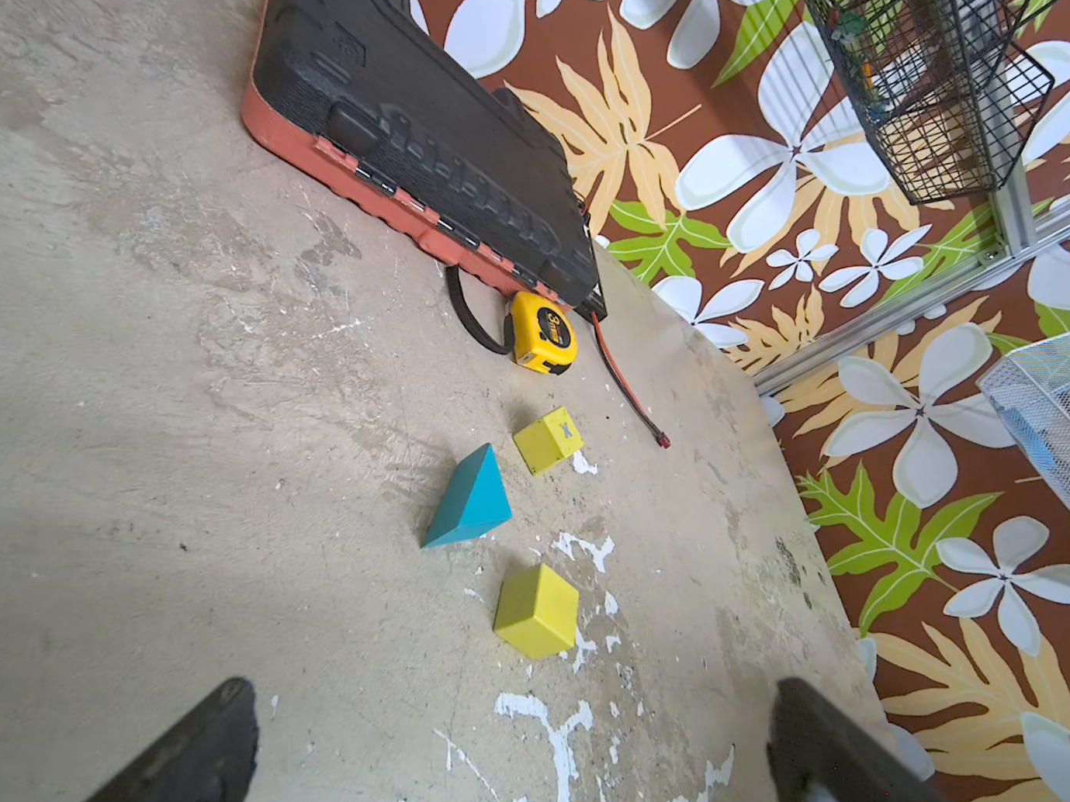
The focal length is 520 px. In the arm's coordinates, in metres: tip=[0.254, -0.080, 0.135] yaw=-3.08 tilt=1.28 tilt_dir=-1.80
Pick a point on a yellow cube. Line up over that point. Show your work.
Yellow cube: pixel (535, 623)
Where the gripper would land: (229, 792)
Error right in the picture ~ 0.111 m
Error up in the picture ~ 0.068 m
Picture right, in the arm's axes = (cos(yaw), sin(yaw)) = (cos(-3.08), sin(-3.08)) = (-0.998, -0.062)
Picture up, in the arm's axes = (-sin(yaw), cos(yaw)) = (0.062, -0.998)
Move = error right * picture right + error up * picture up = 0.111 * (-0.998, -0.062) + 0.068 * (0.062, -0.998) = (-0.107, -0.075) m
New position = tip + move = (0.254, -0.080) + (-0.107, -0.075) = (0.147, -0.155) m
Distance to move = sqrt((-0.107)**2 + (-0.075)**2) = 0.131 m
Lined up before moving (within 0.02 m)? 0.131 >= 0.02, so no
